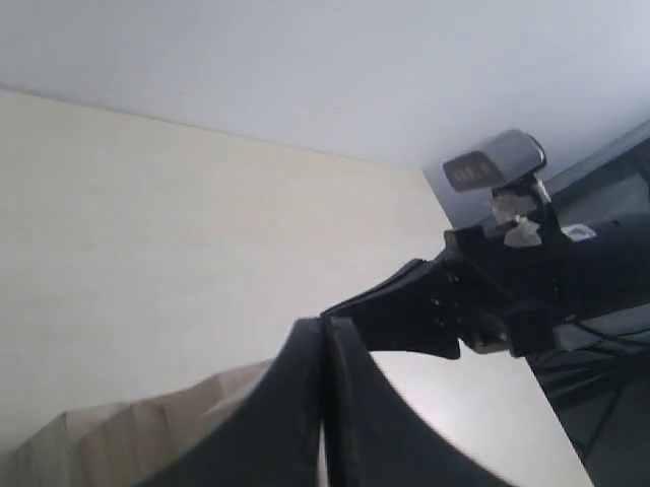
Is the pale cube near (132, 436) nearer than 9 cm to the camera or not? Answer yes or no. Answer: No
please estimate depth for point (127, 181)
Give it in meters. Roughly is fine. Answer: 0.47 m or so.
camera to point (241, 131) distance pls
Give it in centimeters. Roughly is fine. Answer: Estimated at 62 cm.
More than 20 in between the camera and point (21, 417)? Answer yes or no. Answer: No
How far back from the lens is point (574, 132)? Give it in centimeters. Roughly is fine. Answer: That's 107 cm.
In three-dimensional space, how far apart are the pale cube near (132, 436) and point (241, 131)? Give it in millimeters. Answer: Close to 452 mm.
